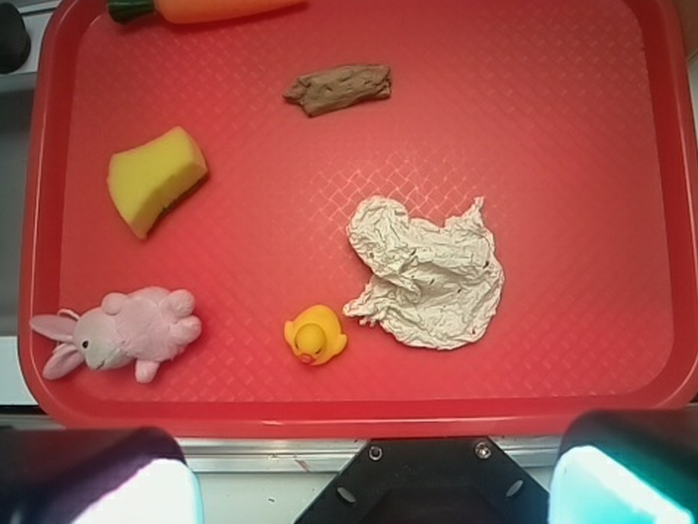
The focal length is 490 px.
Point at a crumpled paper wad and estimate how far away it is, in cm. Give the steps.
Location: (424, 273)
Edges: (372, 272), (503, 275)
Size in pixels = sqrt((503 - 372)^2 + (275 - 272)^2) = 131 px
Real size ≈ 7.7 cm
Distance from the camera = focal length * real size / size in pixels = 490 * 7.7 / 131 = 28.8 cm
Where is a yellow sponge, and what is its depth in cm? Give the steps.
Location: (156, 179)
Edges: (116, 209), (189, 136)
Size in pixels = sqrt((189 - 116)^2 + (209 - 136)^2) = 103 px
Real size ≈ 5.9 cm
Distance from the camera = focal length * real size / size in pixels = 490 * 5.9 / 103 = 28.1 cm
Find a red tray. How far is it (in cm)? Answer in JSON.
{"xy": [560, 11], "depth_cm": 30.1}
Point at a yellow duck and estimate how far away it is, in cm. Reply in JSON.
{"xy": [316, 335], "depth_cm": 27.0}
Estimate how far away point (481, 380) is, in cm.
28.0
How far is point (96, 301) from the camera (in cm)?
29.2
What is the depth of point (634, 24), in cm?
30.0
